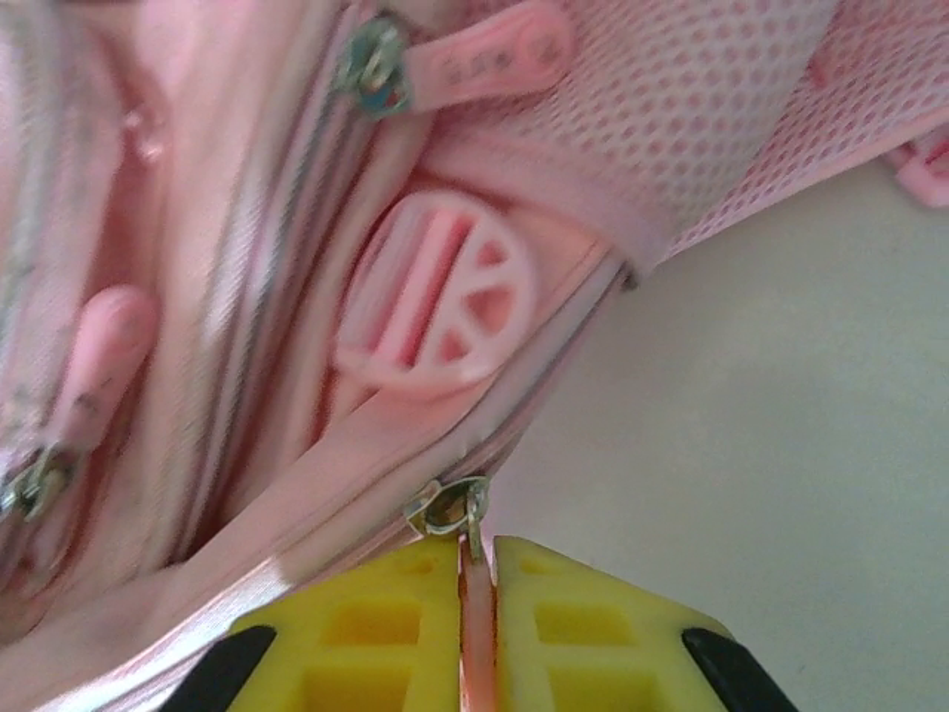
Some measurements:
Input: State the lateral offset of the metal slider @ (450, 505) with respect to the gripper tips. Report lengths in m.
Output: Left by 0.005 m.
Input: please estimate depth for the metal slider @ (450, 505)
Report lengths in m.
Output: 0.092 m.
